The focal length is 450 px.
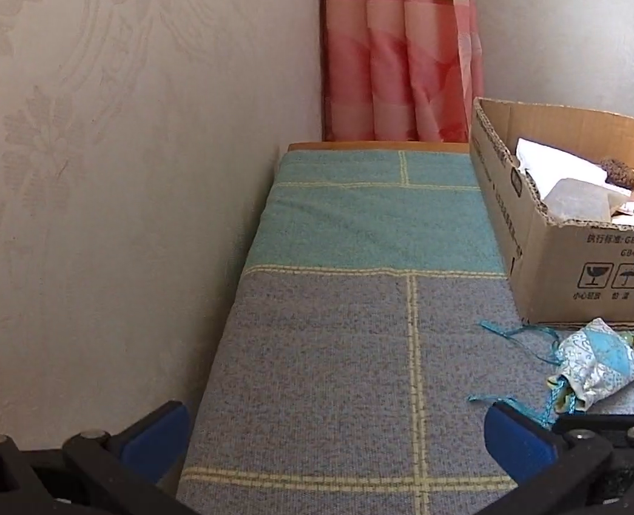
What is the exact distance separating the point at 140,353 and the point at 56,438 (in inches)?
2.81

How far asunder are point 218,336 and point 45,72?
0.214m

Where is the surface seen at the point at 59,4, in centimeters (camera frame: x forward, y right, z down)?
(12.5, -9.3, -9.3)

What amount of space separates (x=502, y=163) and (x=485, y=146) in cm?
5.9

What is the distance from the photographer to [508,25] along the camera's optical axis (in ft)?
3.378

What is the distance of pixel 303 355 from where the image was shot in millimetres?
252

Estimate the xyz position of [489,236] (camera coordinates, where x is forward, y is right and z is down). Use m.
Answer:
(0.331, 0.132, -0.018)

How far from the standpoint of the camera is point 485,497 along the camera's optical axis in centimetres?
17.2

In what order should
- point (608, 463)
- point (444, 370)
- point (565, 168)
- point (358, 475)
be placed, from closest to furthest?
point (608, 463)
point (358, 475)
point (444, 370)
point (565, 168)

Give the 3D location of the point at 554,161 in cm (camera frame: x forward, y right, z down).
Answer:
(37.9, 22.2, -9.6)

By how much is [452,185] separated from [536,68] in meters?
0.962

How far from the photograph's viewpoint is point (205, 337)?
0.282m

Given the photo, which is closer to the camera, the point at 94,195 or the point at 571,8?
the point at 94,195

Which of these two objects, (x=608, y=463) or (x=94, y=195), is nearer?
(x=608, y=463)

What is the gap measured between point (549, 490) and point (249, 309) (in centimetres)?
23.8

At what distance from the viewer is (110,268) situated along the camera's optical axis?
0.587 ft

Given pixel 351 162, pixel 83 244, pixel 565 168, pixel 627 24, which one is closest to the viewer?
pixel 83 244

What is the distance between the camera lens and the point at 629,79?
1.032m

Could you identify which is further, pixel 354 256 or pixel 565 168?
pixel 565 168

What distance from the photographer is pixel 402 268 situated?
30.8cm

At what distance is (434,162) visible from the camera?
440mm

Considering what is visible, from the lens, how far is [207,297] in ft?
0.944

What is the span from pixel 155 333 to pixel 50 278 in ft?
0.279
